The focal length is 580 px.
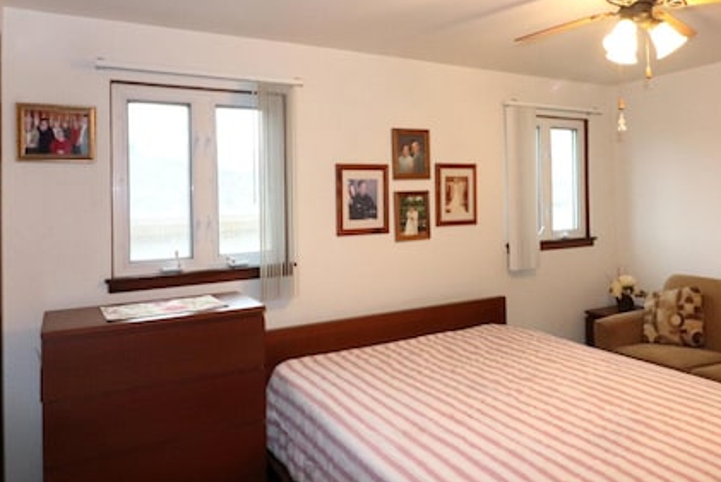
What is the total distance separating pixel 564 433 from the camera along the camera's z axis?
2.07 metres

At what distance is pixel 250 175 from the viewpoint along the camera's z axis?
3.36 metres

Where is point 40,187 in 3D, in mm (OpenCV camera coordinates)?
(-1483, -260, 2898)

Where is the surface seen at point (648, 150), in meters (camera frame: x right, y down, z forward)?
(2.29, -0.72, 4.36)

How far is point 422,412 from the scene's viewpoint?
2.37m

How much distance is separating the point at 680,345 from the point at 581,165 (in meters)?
1.55

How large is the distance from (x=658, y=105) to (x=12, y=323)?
4346 mm

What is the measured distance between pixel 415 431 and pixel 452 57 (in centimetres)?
241

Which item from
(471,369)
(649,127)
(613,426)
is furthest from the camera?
(649,127)

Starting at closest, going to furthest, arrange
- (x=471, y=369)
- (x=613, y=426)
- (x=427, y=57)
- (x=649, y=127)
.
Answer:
1. (x=613, y=426)
2. (x=471, y=369)
3. (x=427, y=57)
4. (x=649, y=127)

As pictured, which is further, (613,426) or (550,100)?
(550,100)

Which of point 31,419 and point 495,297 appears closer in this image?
point 31,419

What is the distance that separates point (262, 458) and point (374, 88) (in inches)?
85.5

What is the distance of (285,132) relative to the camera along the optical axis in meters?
3.27

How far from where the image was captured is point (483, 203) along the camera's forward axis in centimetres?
405

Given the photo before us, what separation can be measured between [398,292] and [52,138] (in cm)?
208

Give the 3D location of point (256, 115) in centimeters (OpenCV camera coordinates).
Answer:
(-57, -71, 328)

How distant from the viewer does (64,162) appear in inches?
115

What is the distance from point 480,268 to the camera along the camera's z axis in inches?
160

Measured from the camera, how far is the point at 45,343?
2.41 meters

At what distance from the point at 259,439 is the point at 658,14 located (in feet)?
8.16

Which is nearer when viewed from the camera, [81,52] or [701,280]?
[81,52]

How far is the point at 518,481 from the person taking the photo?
5.77ft
